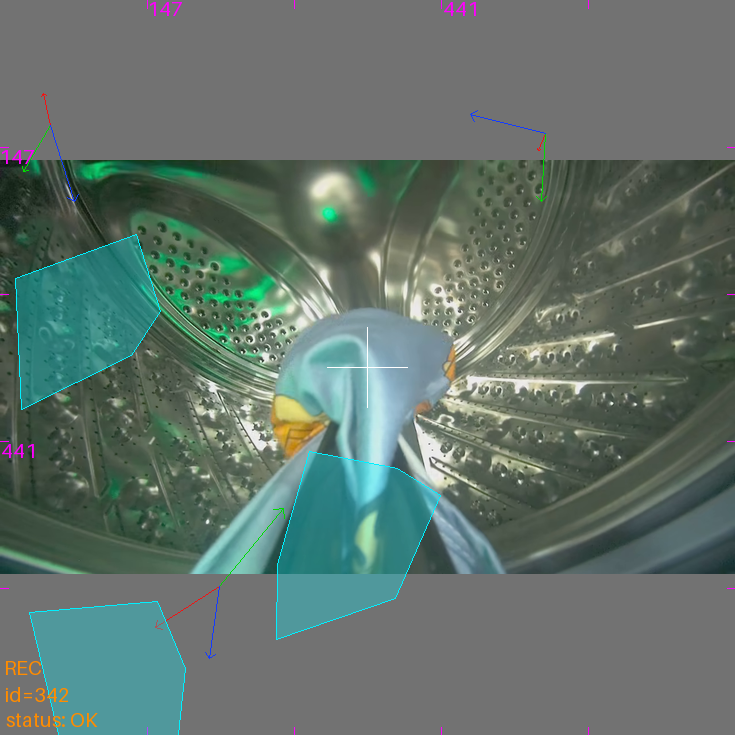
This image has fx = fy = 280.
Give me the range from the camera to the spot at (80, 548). Approx. 0.131 m.
